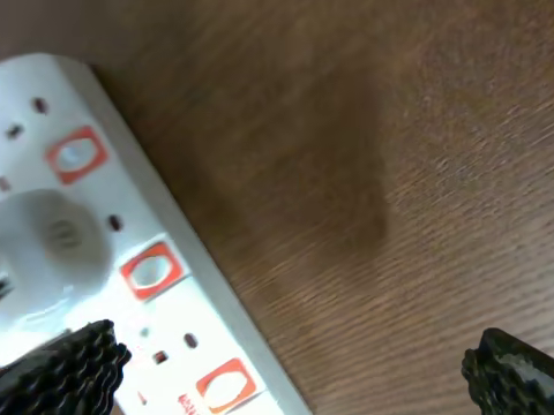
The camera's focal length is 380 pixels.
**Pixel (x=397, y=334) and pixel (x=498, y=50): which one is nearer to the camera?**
pixel (x=498, y=50)

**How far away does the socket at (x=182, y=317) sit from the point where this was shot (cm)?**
14.8

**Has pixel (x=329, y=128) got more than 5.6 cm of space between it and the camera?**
yes

